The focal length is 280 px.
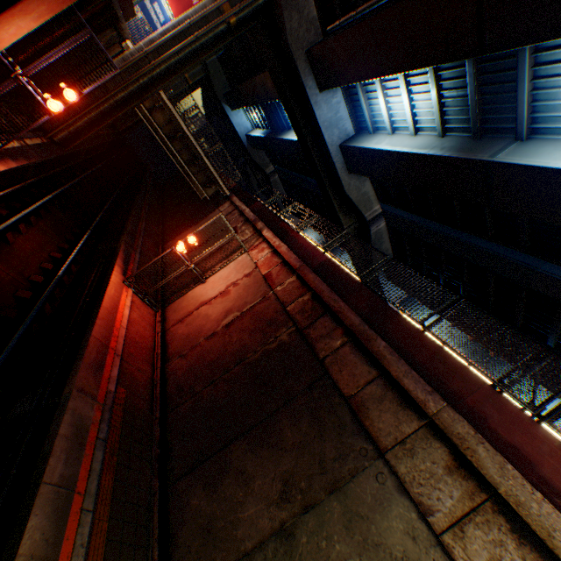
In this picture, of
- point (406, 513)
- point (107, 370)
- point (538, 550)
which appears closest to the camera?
point (538, 550)

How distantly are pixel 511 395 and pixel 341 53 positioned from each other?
15326mm

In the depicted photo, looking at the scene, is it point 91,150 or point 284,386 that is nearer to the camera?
point 284,386

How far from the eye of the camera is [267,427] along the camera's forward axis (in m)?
6.41

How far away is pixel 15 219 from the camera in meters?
9.44

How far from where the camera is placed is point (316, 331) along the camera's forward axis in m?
7.64

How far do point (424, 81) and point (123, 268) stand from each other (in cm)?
1555

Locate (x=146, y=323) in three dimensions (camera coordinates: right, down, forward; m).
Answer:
(-5.33, 1.69, 11.18)

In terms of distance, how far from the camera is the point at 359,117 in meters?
17.8

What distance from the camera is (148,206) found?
2409 centimetres

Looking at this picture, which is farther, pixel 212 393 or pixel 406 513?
pixel 212 393

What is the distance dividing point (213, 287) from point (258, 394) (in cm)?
618

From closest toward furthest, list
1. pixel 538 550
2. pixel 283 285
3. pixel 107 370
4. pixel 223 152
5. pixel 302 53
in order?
1. pixel 538 550
2. pixel 107 370
3. pixel 283 285
4. pixel 302 53
5. pixel 223 152

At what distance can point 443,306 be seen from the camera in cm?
665

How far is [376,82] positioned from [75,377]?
17.4 m

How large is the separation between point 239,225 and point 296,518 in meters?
13.1

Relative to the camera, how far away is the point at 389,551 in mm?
4105

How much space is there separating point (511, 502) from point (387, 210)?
23.2 meters

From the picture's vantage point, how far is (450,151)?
38.5ft

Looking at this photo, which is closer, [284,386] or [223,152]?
[284,386]

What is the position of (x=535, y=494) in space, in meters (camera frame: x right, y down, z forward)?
(3.35, 2.82, 3.70)

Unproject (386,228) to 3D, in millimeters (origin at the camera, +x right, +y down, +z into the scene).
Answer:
(8749, -4320, 23234)

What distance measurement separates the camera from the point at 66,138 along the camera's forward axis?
47.1 ft
